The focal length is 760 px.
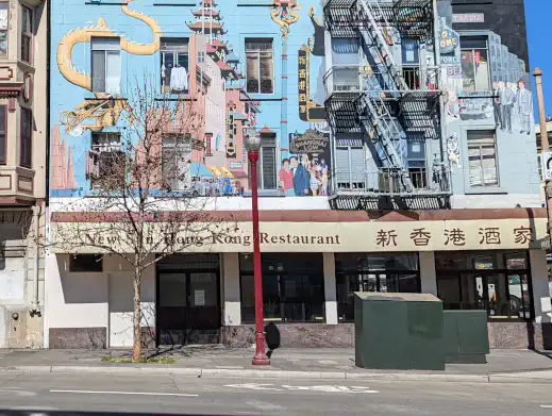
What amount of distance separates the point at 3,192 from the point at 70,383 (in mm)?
9452

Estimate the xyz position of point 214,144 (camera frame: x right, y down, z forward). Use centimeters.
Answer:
(-201, -207, 2443)

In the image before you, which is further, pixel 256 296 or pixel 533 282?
pixel 533 282

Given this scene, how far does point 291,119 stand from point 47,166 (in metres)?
8.12

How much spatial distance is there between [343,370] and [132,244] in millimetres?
6610

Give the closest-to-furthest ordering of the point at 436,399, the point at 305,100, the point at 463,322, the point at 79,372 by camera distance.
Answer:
the point at 436,399
the point at 79,372
the point at 463,322
the point at 305,100

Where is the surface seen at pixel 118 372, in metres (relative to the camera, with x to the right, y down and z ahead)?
(-3.67, 3.84, 17.49)

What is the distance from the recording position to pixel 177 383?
1574 centimetres

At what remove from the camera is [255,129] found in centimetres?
2470

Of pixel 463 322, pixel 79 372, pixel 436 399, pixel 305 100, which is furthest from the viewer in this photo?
pixel 305 100

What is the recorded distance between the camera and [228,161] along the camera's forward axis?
963 inches

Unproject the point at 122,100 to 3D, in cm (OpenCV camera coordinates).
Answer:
(-491, -345, 2382)

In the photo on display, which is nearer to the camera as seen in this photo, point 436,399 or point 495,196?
point 436,399

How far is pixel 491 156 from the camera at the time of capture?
84.7ft

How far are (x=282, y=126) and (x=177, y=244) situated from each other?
5491 millimetres

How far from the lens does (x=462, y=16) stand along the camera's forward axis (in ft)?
85.5

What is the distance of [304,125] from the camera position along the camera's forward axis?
81.7ft

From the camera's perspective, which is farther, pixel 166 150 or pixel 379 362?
pixel 166 150

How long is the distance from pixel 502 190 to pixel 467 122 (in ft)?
8.08

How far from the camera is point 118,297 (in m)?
23.7

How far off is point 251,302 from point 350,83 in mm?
7870

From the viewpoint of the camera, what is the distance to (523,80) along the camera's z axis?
2604 centimetres

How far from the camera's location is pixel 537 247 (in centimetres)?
2193
